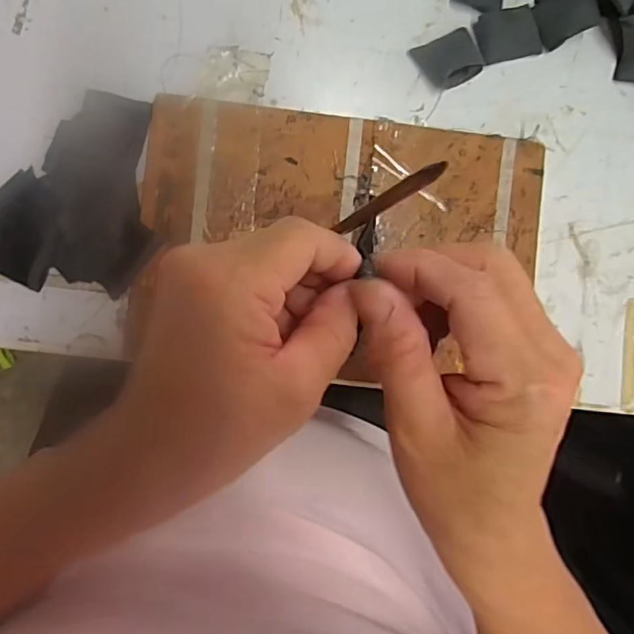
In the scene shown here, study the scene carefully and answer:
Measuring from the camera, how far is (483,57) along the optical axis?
36.8 centimetres

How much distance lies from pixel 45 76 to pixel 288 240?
0.273m

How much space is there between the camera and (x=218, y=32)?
13.47 inches

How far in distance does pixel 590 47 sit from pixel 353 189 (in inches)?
8.23

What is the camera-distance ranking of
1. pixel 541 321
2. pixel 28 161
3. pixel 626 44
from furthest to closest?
pixel 626 44 → pixel 28 161 → pixel 541 321

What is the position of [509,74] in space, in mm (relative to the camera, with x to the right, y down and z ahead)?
(139, -177, 375)

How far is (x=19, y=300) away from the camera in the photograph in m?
0.340

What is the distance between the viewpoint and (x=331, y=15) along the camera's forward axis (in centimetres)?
35.3

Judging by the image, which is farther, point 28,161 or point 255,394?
point 28,161

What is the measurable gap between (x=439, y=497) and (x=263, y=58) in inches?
11.68

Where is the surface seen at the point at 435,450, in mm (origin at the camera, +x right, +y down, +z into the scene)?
(38, 42, 188)

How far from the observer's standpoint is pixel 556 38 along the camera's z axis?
370mm

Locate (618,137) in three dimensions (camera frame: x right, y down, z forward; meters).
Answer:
(0.219, -0.133, 0.392)

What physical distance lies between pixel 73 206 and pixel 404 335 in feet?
0.810

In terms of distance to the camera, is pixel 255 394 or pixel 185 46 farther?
pixel 185 46

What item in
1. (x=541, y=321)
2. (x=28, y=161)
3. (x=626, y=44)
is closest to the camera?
(x=541, y=321)

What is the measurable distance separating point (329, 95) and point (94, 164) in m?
0.170

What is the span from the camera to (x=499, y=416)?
0.574 ft

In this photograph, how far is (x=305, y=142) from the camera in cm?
34.8

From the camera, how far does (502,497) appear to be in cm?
18.7

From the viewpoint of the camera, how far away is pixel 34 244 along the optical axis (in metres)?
0.325

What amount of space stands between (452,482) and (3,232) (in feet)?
0.996
